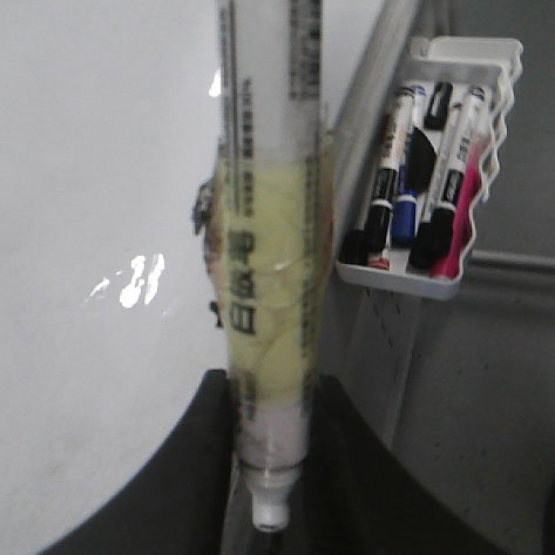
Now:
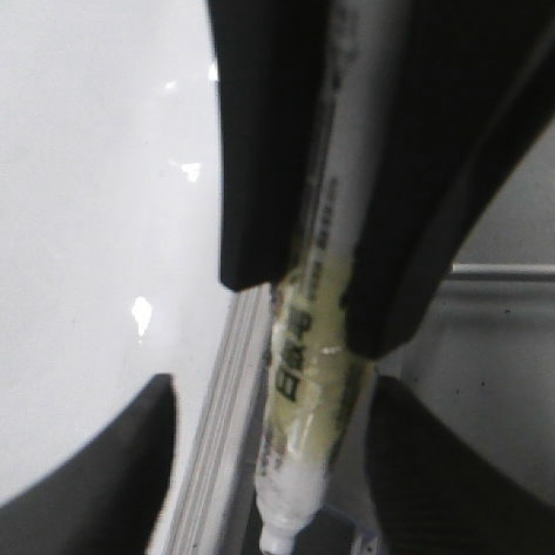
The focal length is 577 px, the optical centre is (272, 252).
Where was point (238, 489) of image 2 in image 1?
hidden
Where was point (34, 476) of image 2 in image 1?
[78, 405]
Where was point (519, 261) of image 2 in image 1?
[534, 251]
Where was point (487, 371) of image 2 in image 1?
[491, 357]
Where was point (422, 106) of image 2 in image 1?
moved
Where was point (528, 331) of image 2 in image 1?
[537, 322]
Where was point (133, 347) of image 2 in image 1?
[183, 284]
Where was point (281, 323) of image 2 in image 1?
moved
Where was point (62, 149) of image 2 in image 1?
[122, 68]
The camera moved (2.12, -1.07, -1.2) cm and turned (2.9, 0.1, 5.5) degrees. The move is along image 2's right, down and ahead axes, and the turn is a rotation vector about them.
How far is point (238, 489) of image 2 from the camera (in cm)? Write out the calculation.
Match in image 1: hidden, so can't triangulate
Depth ~ 20.5 cm
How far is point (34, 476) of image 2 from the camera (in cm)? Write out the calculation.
Match in image 1: (78, 405)
Lens distortion: small
With the camera's turn undone = (78, 405) rotated by (-2.9, -0.1, -5.5) degrees = (91, 455)
Shift in x = 91 - 34 = 57 px
Pixels from centre = 91 - 272 = -181 px
Depth = (focal length * move right - pixels from centre * move ahead) / shift = (577 * 2.12 - (-181) * (-1.2)) / 57 = (1223.24 - 217.2) / 57 = 1006.04 / 57 = 17.6 cm
